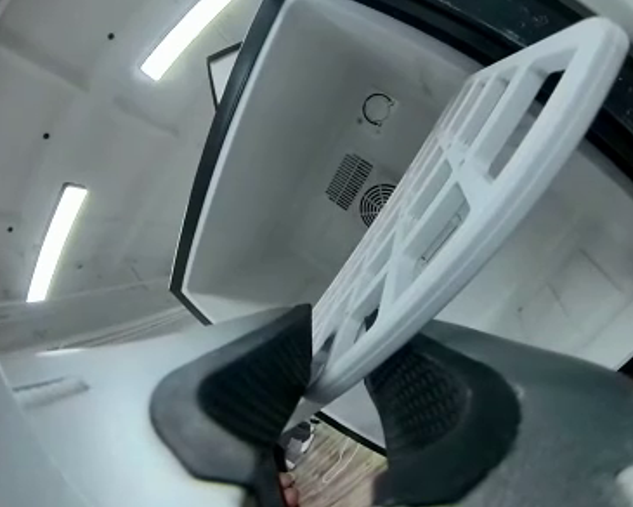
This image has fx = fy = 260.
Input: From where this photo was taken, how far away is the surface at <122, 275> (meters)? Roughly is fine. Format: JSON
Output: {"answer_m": 3.7}
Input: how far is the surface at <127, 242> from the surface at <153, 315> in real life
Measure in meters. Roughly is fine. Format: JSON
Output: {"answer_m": 1.1}
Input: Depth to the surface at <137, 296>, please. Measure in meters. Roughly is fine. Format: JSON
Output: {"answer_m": 3.7}
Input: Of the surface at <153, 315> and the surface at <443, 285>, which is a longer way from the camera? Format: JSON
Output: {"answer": "surface at <153, 315>"}
